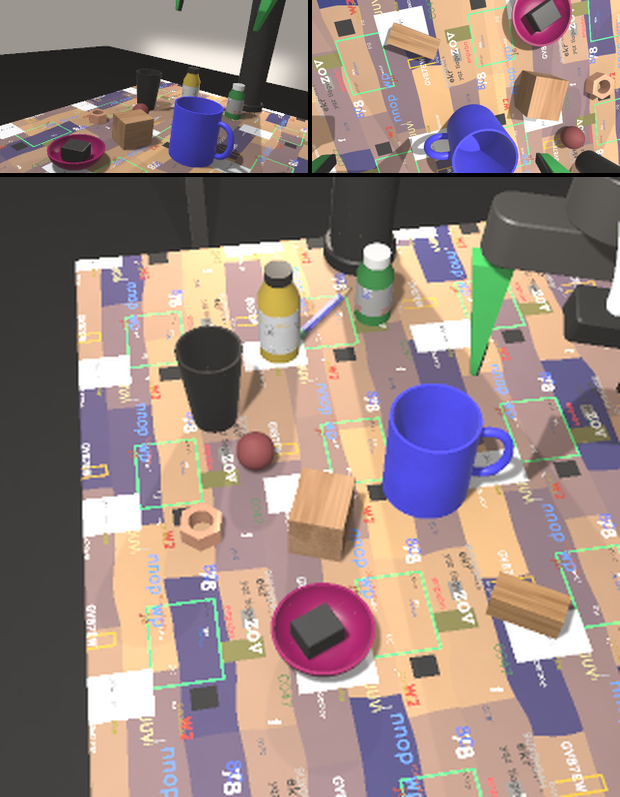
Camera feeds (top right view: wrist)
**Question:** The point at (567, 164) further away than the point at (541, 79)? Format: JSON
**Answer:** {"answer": true}

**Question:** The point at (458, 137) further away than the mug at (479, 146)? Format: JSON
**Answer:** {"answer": false}

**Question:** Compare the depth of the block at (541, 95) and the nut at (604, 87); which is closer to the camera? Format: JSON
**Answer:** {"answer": "block"}

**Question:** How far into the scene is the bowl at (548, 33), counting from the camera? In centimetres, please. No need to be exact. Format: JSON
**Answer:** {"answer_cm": 38}

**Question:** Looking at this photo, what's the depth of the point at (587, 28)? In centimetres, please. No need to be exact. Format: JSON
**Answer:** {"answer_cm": 39}

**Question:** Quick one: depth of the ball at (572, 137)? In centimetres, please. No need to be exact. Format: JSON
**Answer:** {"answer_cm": 40}

